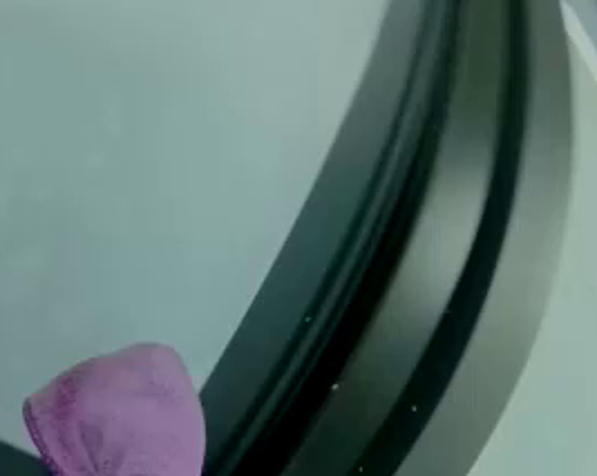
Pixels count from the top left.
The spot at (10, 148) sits 4.7 inches from the camera.
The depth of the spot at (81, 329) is 5.4 inches.
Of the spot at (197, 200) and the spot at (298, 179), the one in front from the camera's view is the spot at (197, 200).
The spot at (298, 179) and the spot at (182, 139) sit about 2.6 inches from each other.
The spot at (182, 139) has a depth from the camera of 6.3 inches.
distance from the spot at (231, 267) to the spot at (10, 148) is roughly 4.9 inches
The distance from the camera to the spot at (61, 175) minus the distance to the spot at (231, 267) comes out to -1.8 inches.
